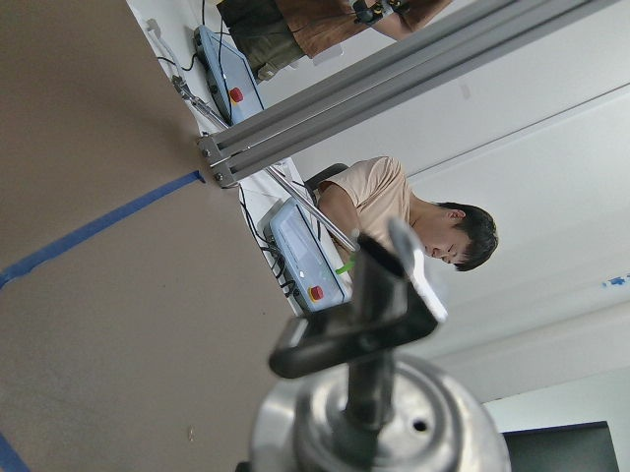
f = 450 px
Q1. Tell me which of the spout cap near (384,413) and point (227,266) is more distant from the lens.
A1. Of the pair the spout cap near (384,413) and point (227,266), the one farther out is point (227,266).

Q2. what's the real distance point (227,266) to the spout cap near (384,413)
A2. Between point (227,266) and the spout cap near (384,413), the distance is 0.349 metres.

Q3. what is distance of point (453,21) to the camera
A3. Along the camera's viewing axis, point (453,21) is 0.464 metres out.

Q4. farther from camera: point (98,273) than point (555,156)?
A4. No.

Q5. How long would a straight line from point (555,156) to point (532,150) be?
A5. A straight line from point (555,156) to point (532,150) would be 0.120 metres long.

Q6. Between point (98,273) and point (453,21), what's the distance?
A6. Point (453,21) lies at a distance from point (98,273) of about 0.410 metres.

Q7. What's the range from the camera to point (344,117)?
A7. Point (344,117) appears at a camera distance of 0.508 metres.

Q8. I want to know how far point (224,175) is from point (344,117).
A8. The real-world distance between point (224,175) and point (344,117) is approximately 0.162 metres.

